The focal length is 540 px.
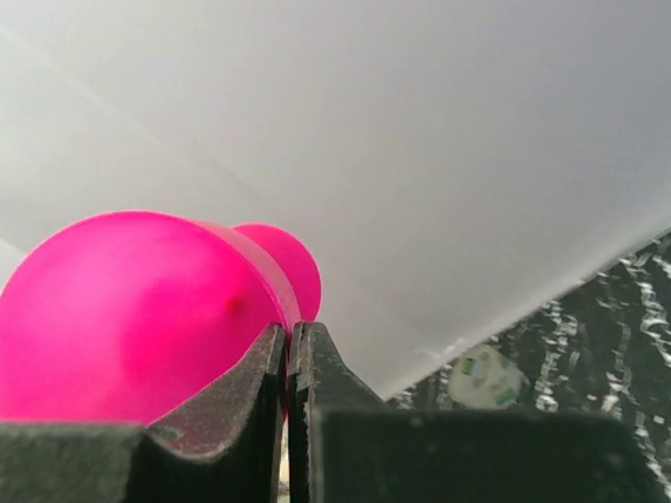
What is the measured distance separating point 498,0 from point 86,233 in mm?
610

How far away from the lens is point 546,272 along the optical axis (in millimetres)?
816

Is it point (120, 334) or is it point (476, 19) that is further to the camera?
point (476, 19)

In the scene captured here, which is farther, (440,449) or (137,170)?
(137,170)

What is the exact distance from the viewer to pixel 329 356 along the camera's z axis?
0.367ft

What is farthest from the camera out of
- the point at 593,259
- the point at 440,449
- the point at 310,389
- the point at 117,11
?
the point at 593,259

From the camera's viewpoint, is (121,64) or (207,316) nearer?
(207,316)

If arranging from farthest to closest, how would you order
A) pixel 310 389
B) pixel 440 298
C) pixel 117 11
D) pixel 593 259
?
pixel 440 298, pixel 593 259, pixel 117 11, pixel 310 389

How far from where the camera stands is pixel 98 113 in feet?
2.68

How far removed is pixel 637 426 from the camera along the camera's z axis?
561 millimetres

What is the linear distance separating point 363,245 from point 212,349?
0.72m

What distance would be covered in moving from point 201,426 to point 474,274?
2.651 feet

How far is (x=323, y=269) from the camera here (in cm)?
91.0

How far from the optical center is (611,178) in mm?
713

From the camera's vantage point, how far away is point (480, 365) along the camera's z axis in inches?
31.58

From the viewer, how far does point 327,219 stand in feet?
2.79

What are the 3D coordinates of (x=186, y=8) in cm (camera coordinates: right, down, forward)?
(-19.2, -31.2, 70.2)

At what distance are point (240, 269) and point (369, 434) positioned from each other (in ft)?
0.41

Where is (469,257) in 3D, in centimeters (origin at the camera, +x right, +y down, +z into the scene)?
(20.3, 0.9, 83.2)

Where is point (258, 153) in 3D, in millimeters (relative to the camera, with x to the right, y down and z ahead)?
(-115, -144, 807)

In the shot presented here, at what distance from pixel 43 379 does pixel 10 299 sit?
0.02 metres

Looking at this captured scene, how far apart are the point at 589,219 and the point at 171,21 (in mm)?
622

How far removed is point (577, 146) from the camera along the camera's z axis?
0.70 meters
